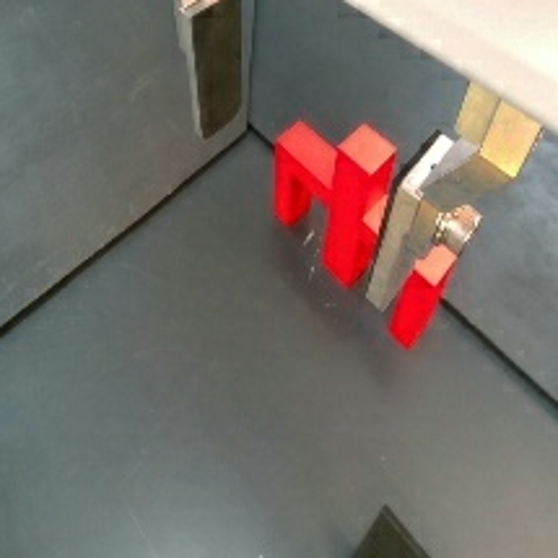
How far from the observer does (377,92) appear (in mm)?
372

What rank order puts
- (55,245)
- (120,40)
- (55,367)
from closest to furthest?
(55,367) < (55,245) < (120,40)

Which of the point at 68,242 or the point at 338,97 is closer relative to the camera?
the point at 68,242

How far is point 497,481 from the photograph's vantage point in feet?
0.93

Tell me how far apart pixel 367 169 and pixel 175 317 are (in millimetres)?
176

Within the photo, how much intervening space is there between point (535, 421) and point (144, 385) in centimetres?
29.4

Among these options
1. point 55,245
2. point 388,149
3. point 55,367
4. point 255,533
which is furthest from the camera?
point 55,245

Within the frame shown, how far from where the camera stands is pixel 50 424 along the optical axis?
0.29m

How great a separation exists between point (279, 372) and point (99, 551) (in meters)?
0.15

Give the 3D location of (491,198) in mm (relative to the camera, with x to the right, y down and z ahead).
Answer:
(170, -48, 326)

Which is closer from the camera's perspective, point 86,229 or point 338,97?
point 86,229

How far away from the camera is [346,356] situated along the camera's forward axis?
0.33m

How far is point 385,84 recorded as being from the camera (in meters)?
0.37

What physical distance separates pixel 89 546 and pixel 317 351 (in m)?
0.19

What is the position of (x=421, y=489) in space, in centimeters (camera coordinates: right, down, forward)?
(9.7, 10.8, 28.0)

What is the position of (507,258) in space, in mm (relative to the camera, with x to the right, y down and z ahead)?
(178, -12, 320)

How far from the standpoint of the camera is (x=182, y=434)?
11.47 inches

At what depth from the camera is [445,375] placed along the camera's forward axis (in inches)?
12.63

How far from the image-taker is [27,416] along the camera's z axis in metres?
0.29

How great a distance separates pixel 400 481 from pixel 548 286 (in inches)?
6.17

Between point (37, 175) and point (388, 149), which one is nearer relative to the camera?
point (388, 149)

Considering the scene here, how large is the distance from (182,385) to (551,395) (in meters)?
0.28

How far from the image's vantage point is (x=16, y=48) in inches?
12.32
